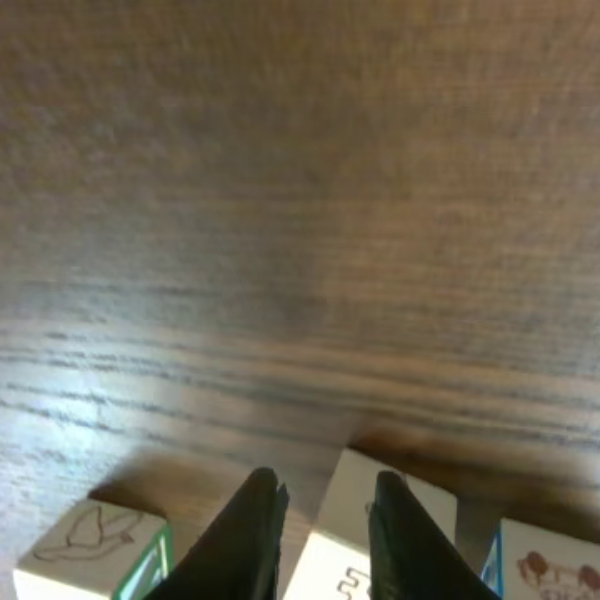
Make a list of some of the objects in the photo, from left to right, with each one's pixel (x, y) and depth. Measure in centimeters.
1. wooden toy block: [97, 550]; 14.8 cm
2. wooden toy block: [334, 564]; 11.4 cm

